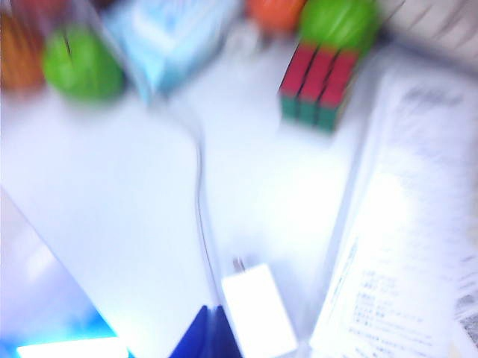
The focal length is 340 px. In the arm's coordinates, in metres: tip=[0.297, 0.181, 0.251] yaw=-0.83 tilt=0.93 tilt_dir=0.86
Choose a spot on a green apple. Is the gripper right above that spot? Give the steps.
Green apple: pixel (80, 67)
Where the gripper would land: (274, 310)
Offset right in the image: about -0.190 m
Offset up in the image: about 0.229 m
Image right, in the arm's axes = (cos(yaw), sin(yaw)) = (cos(-0.83), sin(-0.83)) = (0.675, -0.738)
Image up, in the arm's axes = (-sin(yaw), cos(yaw)) = (0.738, 0.675)
Move = offset right * image right + offset up * image up = -0.190 * (0.675, -0.738) + 0.229 * (0.738, 0.675) = (0.041, 0.295) m
Target = tip + move = (0.297, 0.181) + (0.041, 0.295) = (0.338, 0.476) m
Length of the move = sqrt(0.041^2 + 0.295^2) = 0.298 m
Lined up (within 0.02 m)? 0.298 >= 0.02, so no
